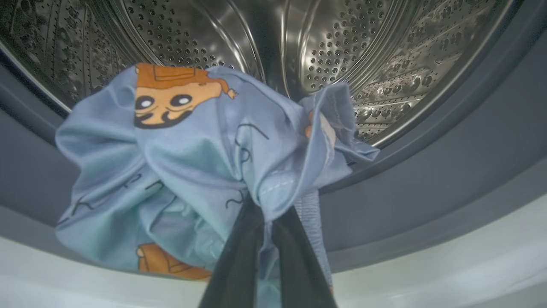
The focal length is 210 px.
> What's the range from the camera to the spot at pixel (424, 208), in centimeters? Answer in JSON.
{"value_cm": 10.4}
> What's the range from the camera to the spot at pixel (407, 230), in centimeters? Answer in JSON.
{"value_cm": 10.6}
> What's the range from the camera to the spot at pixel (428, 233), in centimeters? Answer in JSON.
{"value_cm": 9.9}
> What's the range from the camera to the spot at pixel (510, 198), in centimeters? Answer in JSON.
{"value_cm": 8.1}
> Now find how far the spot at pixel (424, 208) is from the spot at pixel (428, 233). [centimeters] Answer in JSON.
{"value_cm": 1.2}
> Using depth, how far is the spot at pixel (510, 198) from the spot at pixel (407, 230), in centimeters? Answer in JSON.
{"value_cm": 4.3}
